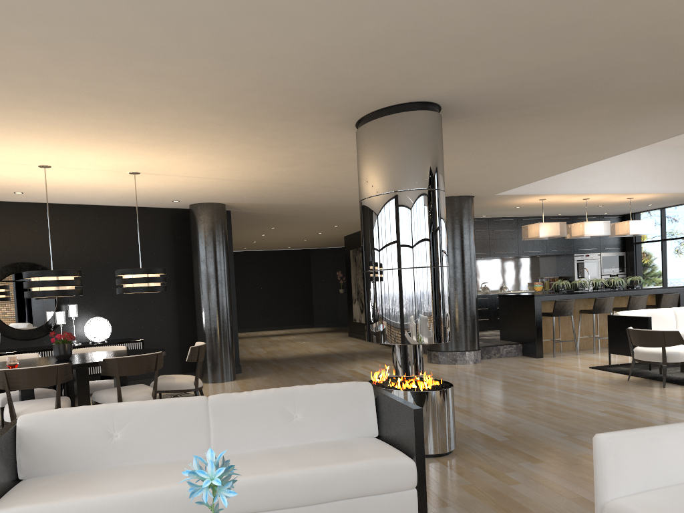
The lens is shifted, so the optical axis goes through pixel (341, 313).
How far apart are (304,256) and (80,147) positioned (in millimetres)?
15073

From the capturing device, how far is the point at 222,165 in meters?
6.36

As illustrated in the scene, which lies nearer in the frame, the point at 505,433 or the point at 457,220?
the point at 505,433

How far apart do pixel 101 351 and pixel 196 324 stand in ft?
9.07

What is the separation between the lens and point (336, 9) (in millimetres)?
2912

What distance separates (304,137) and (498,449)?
3.18 metres

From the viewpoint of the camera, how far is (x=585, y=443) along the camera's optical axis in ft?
15.7

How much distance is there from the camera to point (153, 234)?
904 centimetres

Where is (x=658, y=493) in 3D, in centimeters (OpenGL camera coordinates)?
(120, -68, -223)

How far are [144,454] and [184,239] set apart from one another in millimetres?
6659

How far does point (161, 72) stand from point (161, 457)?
2.30 metres

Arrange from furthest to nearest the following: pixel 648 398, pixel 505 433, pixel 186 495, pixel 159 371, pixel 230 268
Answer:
pixel 230 268
pixel 159 371
pixel 648 398
pixel 505 433
pixel 186 495

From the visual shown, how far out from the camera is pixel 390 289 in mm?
4641

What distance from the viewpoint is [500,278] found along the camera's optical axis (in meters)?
13.9

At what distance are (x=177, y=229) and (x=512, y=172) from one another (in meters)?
5.10

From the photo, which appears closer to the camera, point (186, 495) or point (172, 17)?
point (186, 495)

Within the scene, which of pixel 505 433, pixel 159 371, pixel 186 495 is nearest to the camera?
pixel 186 495

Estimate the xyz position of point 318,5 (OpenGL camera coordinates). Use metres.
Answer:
(-0.12, 1.49, -2.86)

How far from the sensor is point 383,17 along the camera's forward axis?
303 cm

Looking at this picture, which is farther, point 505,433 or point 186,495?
point 505,433

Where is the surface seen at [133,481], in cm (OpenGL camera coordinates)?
(-97, -79, -274)

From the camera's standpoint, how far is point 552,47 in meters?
3.53

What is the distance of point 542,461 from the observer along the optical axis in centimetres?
438
